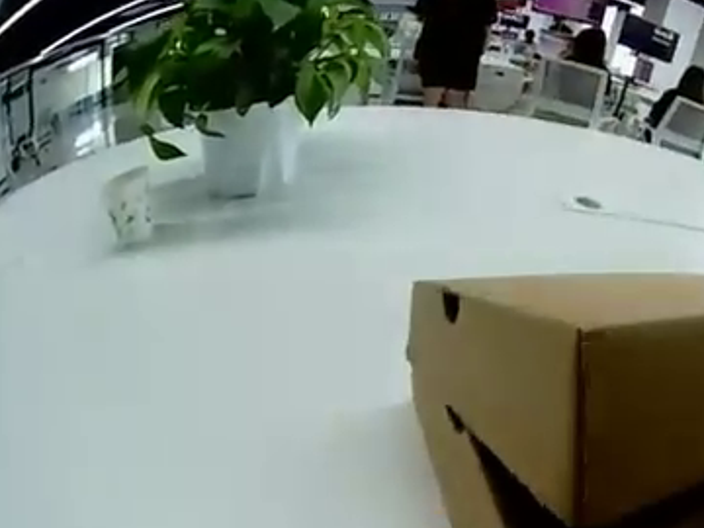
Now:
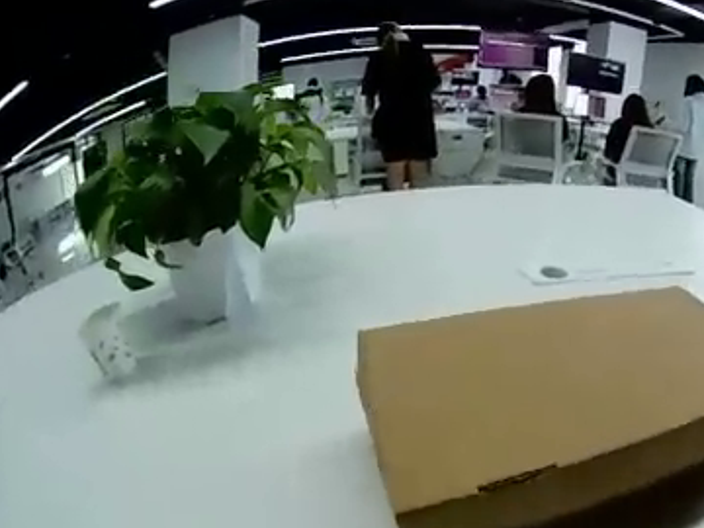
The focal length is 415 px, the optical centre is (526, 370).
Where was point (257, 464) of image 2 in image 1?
[273, 327]
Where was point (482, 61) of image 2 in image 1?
[537, 5]
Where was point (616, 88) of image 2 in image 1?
[666, 57]
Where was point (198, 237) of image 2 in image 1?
[244, 108]
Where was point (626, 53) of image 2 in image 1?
[682, 26]
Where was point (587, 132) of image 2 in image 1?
[629, 93]
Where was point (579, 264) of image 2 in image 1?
[613, 202]
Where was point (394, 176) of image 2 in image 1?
[430, 101]
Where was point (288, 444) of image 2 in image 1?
[309, 312]
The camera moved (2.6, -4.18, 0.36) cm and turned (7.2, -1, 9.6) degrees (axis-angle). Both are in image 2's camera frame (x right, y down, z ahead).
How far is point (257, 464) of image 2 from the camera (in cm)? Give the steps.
Match in image 1: (273, 327)
Lens distortion: too large to triangulate
Depth by eye ≈ 28.1 cm
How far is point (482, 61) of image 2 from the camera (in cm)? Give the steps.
Match in image 1: (537, 5)
Lens distortion: too large to triangulate
Depth by eye ≈ 259.8 cm
